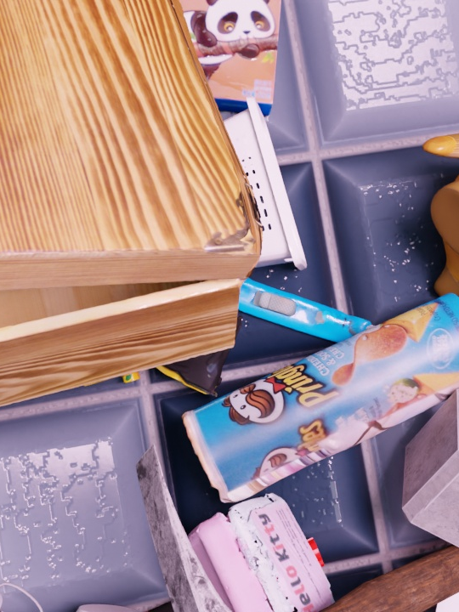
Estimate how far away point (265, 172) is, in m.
0.57
